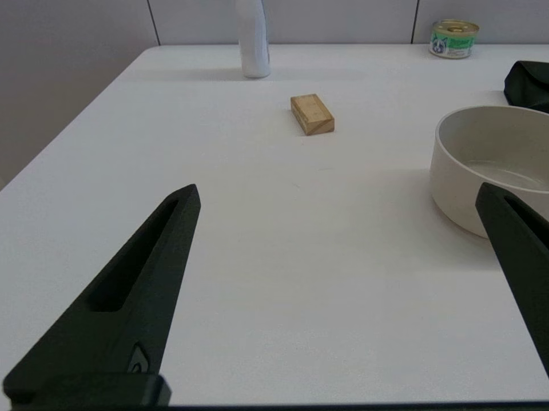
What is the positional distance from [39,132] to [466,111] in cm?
76.2

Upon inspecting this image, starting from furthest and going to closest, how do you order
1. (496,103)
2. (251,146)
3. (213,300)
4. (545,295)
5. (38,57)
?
1. (38,57)
2. (496,103)
3. (251,146)
4. (213,300)
5. (545,295)

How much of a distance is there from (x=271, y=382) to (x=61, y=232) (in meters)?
0.20

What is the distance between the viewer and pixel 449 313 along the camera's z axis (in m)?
0.21

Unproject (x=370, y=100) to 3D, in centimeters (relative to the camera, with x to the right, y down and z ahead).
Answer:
(11.3, -12.3, 42.3)

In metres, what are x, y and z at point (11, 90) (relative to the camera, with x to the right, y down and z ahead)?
(-0.452, -0.200, 0.692)

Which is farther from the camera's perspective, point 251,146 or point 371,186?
point 251,146

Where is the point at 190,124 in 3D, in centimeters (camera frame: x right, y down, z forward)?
(-8.9, -8.6, 40.6)

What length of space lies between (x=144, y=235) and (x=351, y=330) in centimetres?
14.8

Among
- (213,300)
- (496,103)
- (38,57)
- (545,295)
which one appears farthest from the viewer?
(38,57)

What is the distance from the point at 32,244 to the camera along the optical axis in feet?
0.94

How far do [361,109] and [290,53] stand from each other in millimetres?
206

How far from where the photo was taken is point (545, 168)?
269 millimetres

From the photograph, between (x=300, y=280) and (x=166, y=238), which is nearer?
(x=166, y=238)

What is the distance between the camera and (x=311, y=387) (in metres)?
0.18

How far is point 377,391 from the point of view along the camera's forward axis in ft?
0.59

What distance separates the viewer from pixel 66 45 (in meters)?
0.63

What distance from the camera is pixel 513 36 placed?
53.8 centimetres

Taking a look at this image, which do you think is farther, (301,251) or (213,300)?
(301,251)

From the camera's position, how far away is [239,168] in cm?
33.8

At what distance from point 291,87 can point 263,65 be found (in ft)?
0.17

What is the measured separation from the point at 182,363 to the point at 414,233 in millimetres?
174

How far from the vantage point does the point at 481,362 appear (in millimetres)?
184
